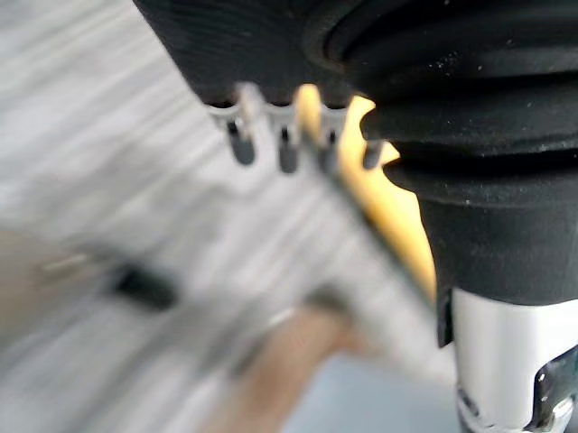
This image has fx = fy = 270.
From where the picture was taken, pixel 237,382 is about five hundred thirty millimetres away.
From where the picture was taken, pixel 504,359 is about eighty-nine millimetres away.
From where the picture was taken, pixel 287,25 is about sixty-five millimetres away.
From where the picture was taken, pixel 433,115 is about fifty-five millimetres away.
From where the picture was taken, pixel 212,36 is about seventy-two millimetres away.
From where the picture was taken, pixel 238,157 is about one hundred sixty-two millimetres away.
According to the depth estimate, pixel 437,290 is ninety-eight millimetres from the camera.
